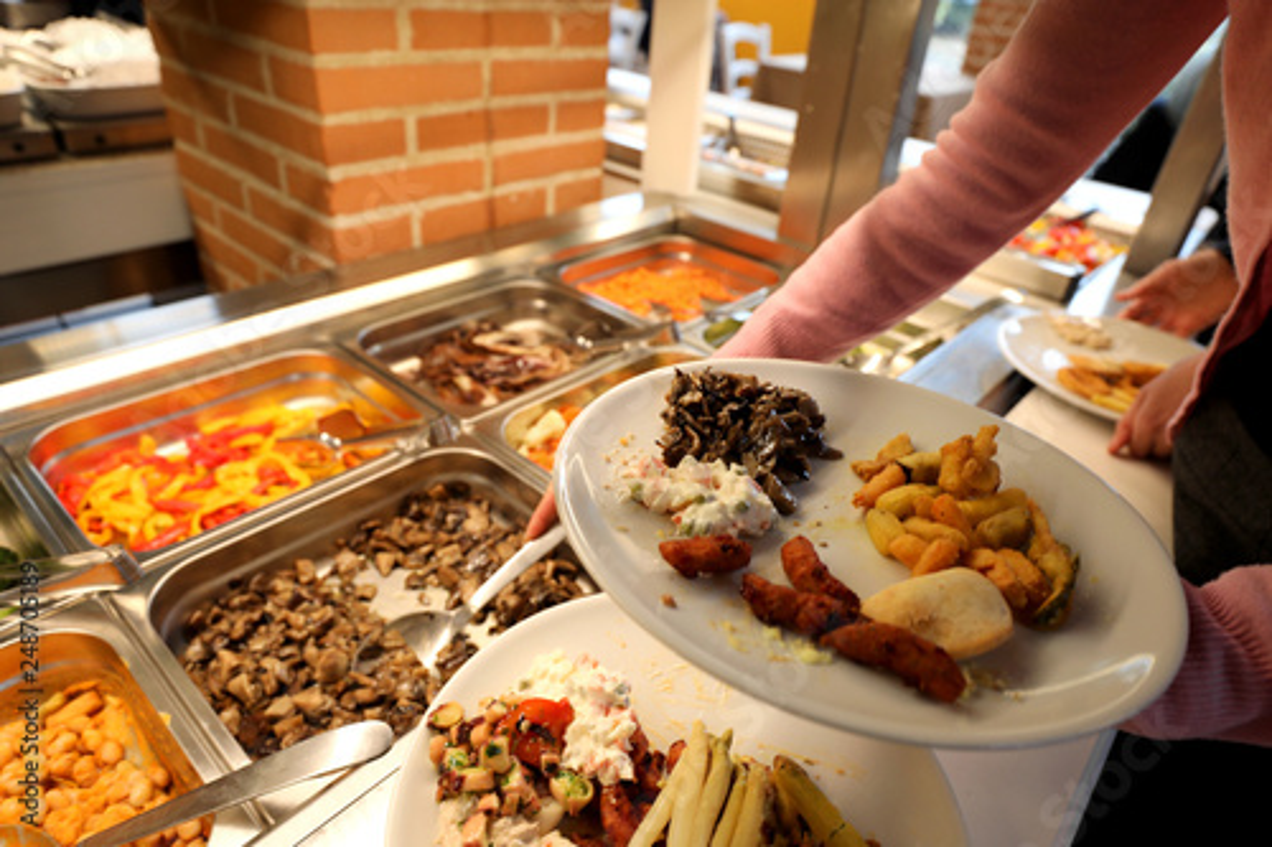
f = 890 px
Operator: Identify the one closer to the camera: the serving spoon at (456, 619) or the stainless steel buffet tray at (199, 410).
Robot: the serving spoon
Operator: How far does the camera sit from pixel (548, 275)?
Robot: 100.5 centimetres
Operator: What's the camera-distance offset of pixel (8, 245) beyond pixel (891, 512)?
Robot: 60.8 centimetres
